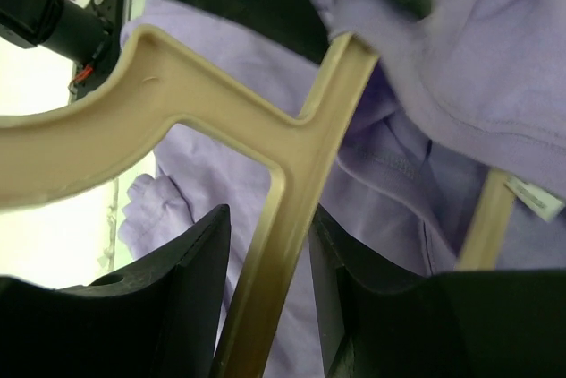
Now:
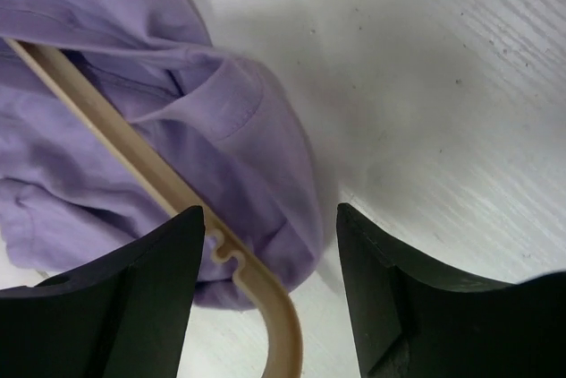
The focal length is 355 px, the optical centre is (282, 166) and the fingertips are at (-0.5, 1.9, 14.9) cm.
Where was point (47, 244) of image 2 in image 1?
[151, 244]
